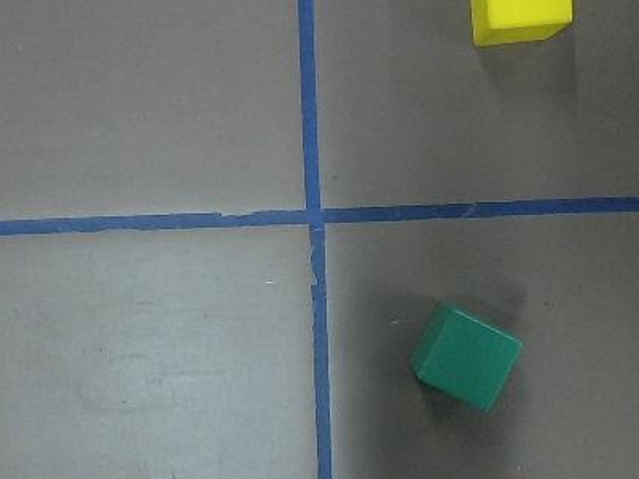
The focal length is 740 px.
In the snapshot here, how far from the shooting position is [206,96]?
19.51 inches

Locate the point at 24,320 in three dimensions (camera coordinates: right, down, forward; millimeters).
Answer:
(-203, 56, 503)

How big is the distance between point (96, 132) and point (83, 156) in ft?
0.060

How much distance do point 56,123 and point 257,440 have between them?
255 mm

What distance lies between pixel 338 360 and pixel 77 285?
18.6cm

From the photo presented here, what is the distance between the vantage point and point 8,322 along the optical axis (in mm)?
503

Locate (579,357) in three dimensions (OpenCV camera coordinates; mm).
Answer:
(176, 80, 503)

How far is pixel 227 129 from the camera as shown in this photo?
49.7cm

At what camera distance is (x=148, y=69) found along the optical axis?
0.495 meters

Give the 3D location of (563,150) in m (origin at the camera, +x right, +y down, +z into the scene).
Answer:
(0.161, -0.059, 0.497)

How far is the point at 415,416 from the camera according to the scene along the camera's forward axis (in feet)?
1.656

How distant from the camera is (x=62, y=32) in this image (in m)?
0.494

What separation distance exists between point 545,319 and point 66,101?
1.163 ft

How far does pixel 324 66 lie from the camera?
1.622 feet

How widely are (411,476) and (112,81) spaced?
0.337 meters

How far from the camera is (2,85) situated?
495mm

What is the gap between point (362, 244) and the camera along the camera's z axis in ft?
1.640

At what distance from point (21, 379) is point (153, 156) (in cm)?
18.0
